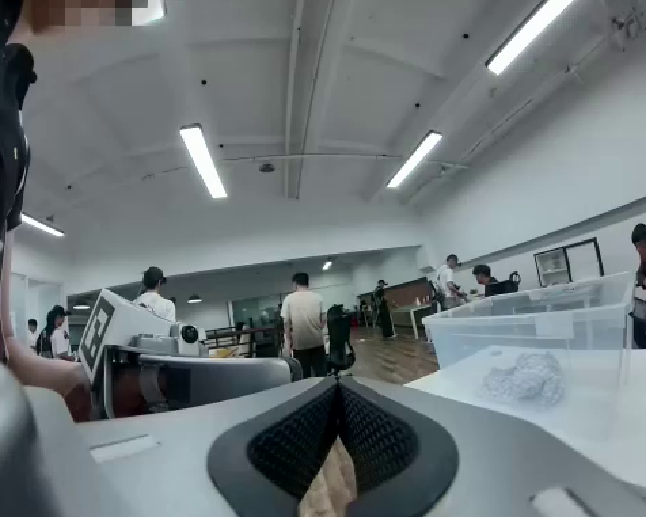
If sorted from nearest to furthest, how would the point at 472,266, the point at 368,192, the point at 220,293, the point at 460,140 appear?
the point at 460,140 → the point at 472,266 → the point at 368,192 → the point at 220,293

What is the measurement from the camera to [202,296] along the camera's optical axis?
5453 mm

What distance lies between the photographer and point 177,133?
2.171 metres

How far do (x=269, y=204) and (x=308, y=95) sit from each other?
2119mm

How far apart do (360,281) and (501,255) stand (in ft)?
12.322

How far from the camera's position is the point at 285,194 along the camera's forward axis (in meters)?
3.804

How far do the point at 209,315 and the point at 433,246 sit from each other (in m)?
6.154

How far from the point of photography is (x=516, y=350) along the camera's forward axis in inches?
12.91

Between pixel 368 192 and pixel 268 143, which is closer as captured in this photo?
pixel 268 143

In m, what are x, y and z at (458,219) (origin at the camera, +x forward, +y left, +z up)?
(3.414, -2.549, 0.784)

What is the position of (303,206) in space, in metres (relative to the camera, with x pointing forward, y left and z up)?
(3.928, 0.385, 0.998)

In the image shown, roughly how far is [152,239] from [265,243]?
213.6 centimetres

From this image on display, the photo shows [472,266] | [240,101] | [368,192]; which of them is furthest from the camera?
[368,192]

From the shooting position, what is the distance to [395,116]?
2385 mm

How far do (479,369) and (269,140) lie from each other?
3226 mm

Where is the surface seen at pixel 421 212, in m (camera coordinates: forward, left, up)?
(4.418, -2.270, 1.100)

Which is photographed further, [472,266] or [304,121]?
[472,266]

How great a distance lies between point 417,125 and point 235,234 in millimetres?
3373

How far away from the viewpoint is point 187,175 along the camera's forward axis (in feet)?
9.717

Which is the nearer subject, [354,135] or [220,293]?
[354,135]

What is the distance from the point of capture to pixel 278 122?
95.18 inches

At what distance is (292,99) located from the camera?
200.1cm

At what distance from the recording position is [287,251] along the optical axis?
3.680 m
